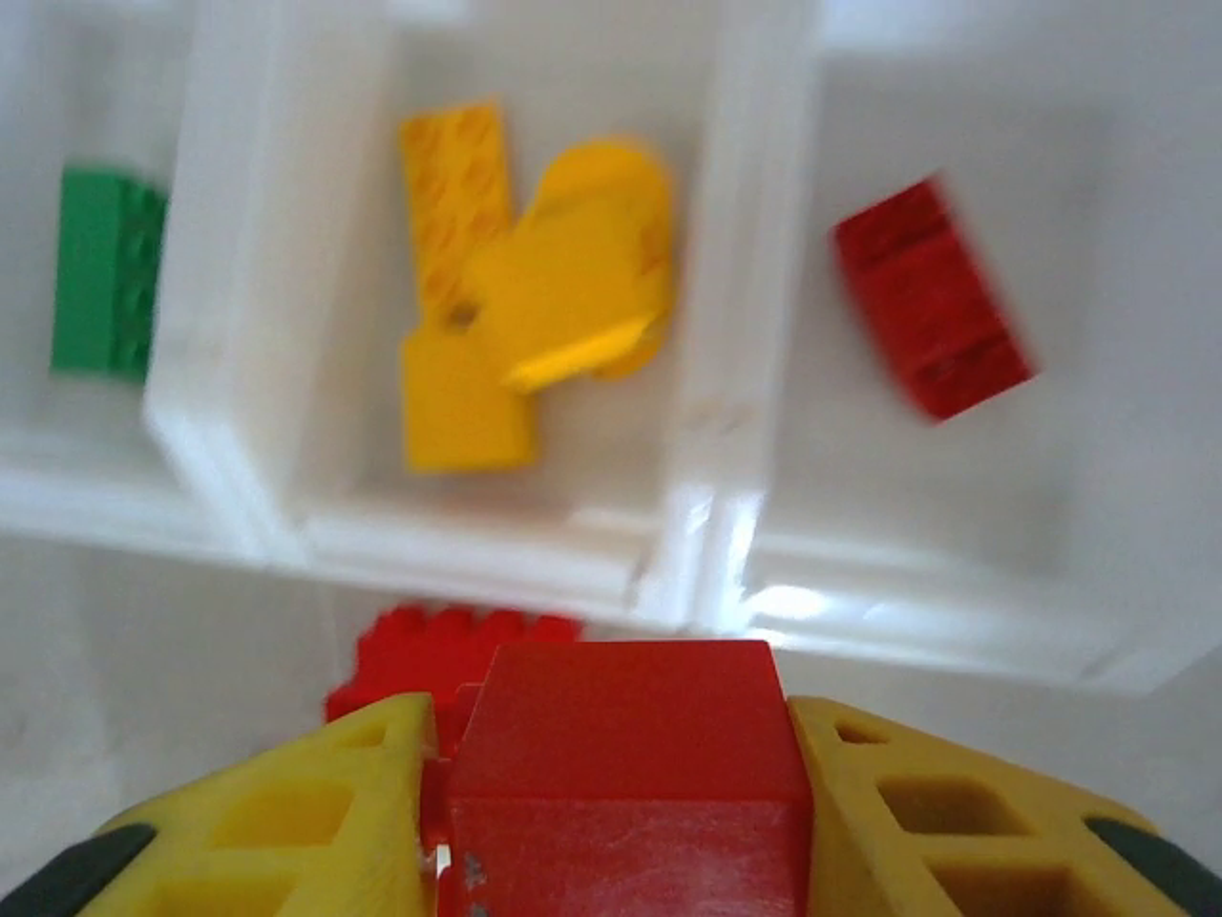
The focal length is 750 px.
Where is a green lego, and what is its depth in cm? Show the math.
Position in the image: (111, 214)
Edge pixels: (94, 372), (116, 173)
Apparent size = sqrt((116 - 94)**2 + (372 - 173)**2) = 200 px
Physical size ~ 6.0 cm
Distance = focal length * physical size / apparent size = 750 * 6.0 / 200 = 22.5 cm
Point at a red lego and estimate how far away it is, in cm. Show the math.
Position in the image: (913, 277)
Edge pixels: (876, 204), (977, 401)
Apparent size = sqrt((977 - 876)**2 + (401 - 204)**2) = 221 px
Physical size ~ 6.3 cm
Distance = focal length * physical size / apparent size = 750 * 6.3 / 221 = 21.4 cm
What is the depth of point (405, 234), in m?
0.244
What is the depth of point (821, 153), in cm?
23.4
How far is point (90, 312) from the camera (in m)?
0.223
